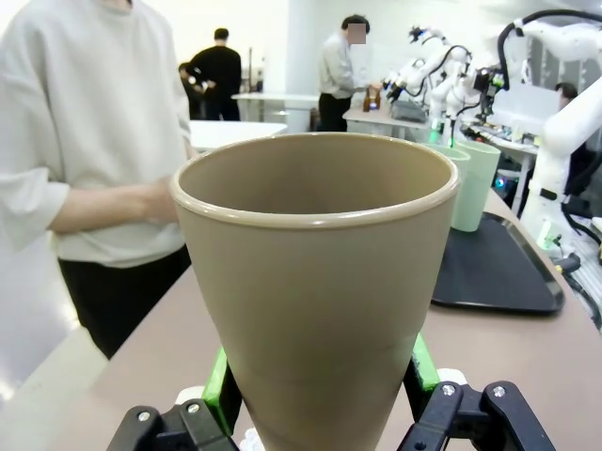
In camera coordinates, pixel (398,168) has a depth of 113 mm.
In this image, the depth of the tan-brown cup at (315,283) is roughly 67 mm.
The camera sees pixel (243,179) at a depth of 118 mm.
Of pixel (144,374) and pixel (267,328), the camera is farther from pixel (144,374).
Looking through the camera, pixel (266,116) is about 3840 mm away.
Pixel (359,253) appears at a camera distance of 65 mm.
